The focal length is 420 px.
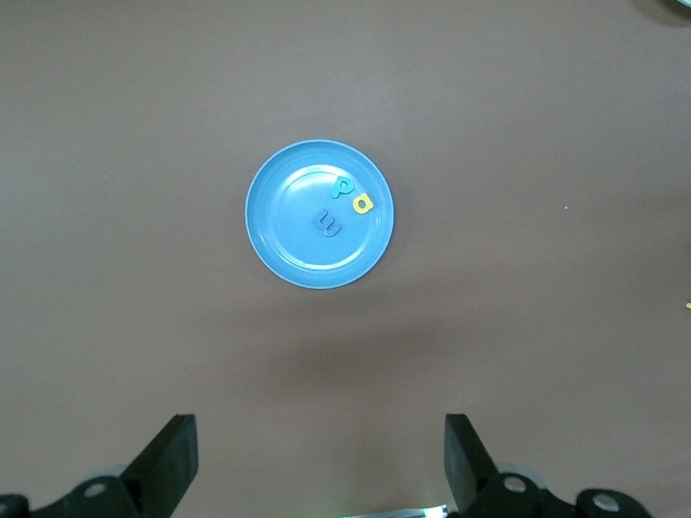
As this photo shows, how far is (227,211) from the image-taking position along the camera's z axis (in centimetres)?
58.4

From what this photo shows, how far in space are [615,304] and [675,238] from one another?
0.123m

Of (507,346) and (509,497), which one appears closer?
(509,497)

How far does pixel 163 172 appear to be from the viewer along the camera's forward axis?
1.889 ft

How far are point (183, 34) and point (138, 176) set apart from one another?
0.195 meters

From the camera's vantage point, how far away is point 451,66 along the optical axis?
1.816 ft

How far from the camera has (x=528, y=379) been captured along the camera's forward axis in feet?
2.048

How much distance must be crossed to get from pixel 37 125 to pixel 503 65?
2.056ft

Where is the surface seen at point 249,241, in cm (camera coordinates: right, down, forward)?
(-13.5, -2.4, 59.1)

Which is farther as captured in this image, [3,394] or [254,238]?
[3,394]

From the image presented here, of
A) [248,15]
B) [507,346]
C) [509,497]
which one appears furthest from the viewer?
[507,346]

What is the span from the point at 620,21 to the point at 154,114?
62.4 centimetres

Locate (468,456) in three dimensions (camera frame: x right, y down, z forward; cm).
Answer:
(3.5, 5.6, 11.8)

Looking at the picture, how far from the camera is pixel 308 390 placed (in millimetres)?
627

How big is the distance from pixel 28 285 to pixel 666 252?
915 millimetres

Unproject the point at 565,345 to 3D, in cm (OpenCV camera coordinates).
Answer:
(32.6, 12.9, 61.6)

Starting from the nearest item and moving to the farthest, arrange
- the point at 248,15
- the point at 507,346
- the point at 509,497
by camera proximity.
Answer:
the point at 509,497 → the point at 248,15 → the point at 507,346

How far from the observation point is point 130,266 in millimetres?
597

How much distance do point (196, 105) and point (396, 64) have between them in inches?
10.64

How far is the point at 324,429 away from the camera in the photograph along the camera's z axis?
638mm

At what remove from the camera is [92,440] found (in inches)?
25.25

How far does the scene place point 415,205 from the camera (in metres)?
0.583
